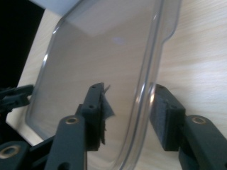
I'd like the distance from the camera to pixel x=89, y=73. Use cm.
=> about 23.5 cm
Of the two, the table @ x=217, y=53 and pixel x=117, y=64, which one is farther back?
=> pixel x=117, y=64
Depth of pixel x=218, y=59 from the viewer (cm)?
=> about 11.8 cm
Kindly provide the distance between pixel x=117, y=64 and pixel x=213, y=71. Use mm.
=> about 103 mm
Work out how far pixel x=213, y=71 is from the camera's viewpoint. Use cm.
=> about 11.9 cm
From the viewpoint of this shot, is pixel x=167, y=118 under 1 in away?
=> no
